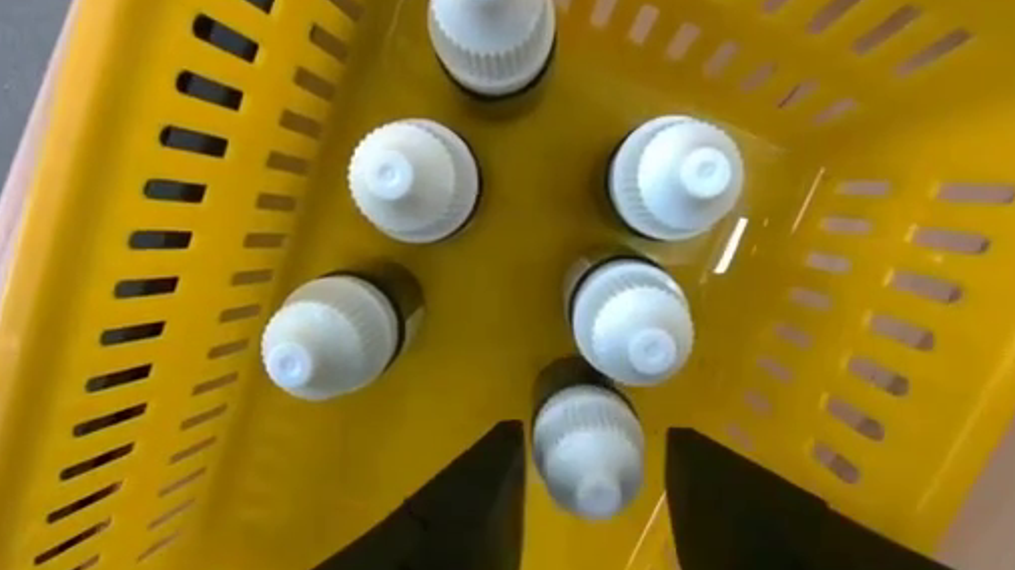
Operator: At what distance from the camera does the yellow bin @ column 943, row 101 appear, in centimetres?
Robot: 9.3
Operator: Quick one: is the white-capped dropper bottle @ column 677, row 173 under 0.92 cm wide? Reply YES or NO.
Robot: NO
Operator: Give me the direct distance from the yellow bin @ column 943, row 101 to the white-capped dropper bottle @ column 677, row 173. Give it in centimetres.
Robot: 4.3
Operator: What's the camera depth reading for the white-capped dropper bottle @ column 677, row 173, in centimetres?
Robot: 8.5
